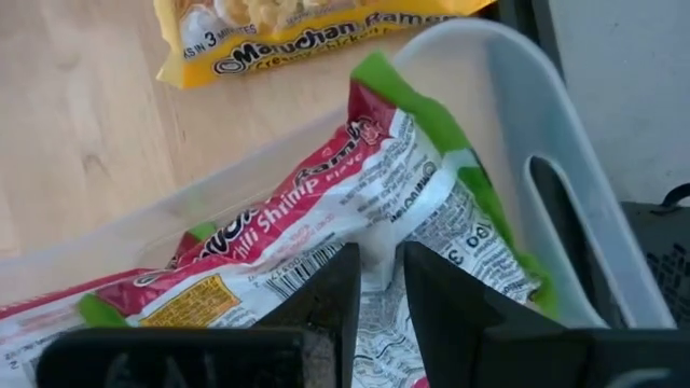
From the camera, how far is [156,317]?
11.2cm

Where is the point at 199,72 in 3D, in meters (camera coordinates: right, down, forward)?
(-0.062, -0.053, 0.147)

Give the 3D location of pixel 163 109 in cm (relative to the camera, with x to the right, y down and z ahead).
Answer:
(-9.0, -4.3, 17.1)

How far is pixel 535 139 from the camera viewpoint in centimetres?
14.9

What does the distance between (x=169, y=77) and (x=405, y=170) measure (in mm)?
109

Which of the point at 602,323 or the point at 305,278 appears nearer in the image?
the point at 305,278

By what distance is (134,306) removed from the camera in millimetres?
113

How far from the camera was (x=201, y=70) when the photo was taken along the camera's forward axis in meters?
0.15

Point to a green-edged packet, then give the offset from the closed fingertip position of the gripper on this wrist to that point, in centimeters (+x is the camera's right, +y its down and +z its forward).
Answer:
(376, 205), offset (-0.2, -1.6, -0.9)

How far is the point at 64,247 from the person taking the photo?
7.02 inches

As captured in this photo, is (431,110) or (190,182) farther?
(190,182)

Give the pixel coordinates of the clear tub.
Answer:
(561,140)

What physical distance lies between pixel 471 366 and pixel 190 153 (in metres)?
0.16

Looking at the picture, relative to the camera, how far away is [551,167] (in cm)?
14.7

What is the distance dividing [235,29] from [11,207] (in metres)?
0.16

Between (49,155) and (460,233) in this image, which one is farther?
(49,155)

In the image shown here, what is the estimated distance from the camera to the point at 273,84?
0.543 ft

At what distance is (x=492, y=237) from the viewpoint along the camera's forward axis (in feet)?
0.38

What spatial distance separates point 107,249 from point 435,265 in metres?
0.17
